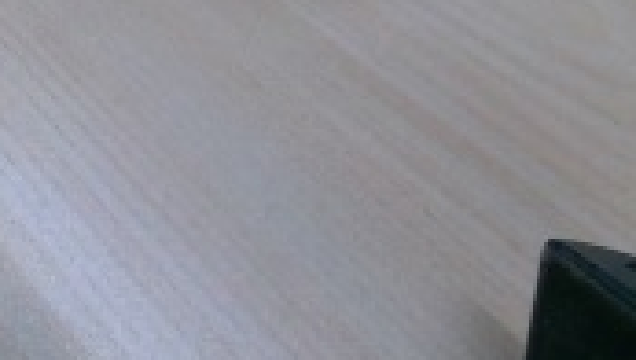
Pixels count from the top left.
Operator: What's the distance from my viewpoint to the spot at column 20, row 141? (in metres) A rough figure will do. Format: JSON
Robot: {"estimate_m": 0.12}
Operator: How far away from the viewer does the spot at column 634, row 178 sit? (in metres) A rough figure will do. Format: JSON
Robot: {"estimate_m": 0.13}
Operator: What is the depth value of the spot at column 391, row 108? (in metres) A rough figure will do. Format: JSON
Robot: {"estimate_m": 0.13}
